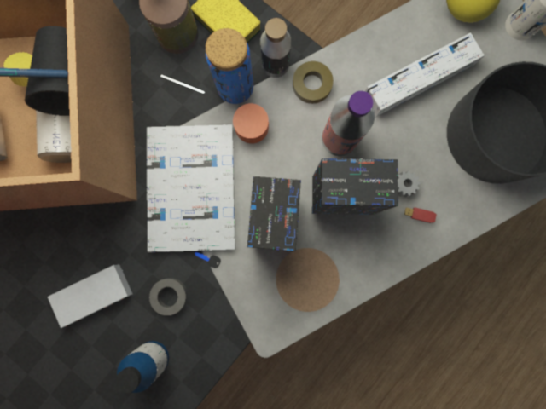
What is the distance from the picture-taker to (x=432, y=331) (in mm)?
1339

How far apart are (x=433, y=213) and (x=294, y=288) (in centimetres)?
25.4

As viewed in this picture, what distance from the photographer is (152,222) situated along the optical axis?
72.3 centimetres

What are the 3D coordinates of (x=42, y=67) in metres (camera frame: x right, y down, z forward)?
(-0.314, -0.186, 0.617)

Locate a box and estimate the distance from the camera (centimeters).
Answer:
(424, 73), 72.2 centimeters

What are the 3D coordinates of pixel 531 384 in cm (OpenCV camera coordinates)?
(75.2, 52.6, 132.4)

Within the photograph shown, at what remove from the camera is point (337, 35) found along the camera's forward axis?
1.428 m

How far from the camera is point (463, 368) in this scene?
1.328m

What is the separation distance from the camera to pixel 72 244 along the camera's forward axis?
0.734 meters

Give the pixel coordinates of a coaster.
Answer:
[307,279]

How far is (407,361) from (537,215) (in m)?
0.593

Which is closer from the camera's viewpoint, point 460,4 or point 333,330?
point 460,4

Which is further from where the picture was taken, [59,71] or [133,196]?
[133,196]

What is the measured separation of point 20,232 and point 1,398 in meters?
0.261

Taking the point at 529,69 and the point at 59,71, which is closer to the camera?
the point at 59,71

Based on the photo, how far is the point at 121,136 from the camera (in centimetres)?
68.6

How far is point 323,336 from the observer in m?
1.338

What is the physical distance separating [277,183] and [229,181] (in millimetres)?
165

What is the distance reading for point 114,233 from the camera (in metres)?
0.736
